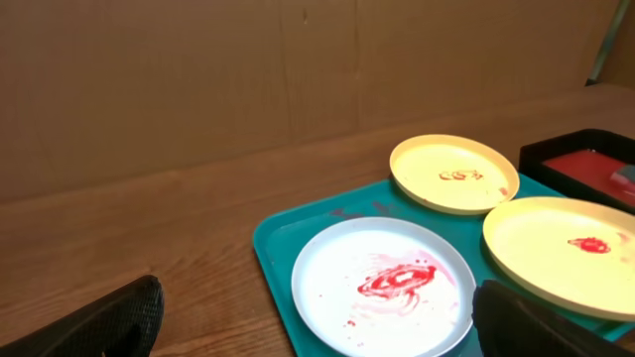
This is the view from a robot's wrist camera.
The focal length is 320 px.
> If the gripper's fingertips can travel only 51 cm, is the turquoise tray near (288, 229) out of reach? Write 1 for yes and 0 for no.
0
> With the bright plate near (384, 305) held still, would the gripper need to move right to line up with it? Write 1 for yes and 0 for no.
1
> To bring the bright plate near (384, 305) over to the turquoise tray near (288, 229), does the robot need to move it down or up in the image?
up
